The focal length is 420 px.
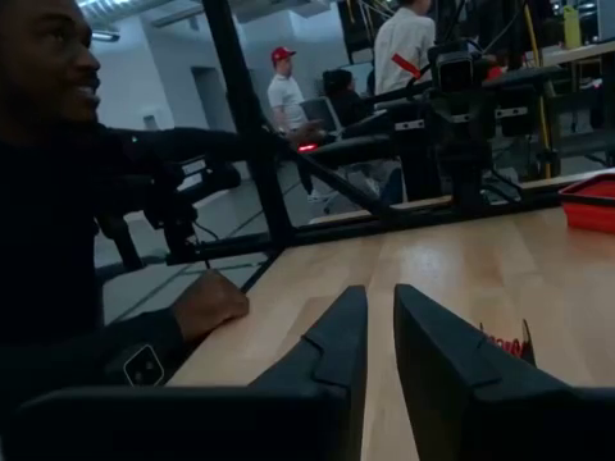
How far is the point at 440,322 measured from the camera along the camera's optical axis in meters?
0.079

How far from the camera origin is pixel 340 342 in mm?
72

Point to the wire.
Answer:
(508,343)

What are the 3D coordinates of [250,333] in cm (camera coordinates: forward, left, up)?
(52.7, 7.0, -12.9)

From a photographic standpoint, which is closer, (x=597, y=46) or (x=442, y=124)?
(x=442, y=124)

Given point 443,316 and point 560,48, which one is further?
point 560,48

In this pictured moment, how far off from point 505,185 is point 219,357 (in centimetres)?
56.8

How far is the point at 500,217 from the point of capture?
2.252 feet

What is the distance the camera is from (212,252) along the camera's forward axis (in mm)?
896

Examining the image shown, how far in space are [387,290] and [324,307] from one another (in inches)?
3.37

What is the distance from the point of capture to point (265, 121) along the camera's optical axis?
2.541ft

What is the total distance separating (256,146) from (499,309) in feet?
1.696

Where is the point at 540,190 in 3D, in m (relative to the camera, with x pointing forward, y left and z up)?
(0.712, -0.416, 0.072)

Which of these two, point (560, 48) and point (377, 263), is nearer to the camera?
point (377, 263)

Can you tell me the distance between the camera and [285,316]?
544 mm

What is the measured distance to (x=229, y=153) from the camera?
0.820 m

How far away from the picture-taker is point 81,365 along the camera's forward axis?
17.67 inches

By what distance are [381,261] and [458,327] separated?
57.0 cm
